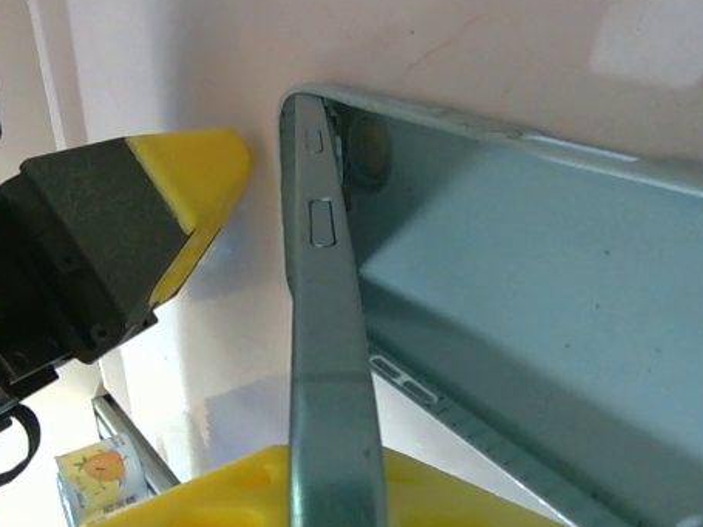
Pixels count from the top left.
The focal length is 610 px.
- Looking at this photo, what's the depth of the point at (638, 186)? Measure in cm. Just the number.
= 11
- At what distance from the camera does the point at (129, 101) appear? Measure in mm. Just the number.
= 332
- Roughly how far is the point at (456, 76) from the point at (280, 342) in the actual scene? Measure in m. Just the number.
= 0.14
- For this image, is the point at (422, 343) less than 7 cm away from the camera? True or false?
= False.
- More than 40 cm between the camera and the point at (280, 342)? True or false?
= False.
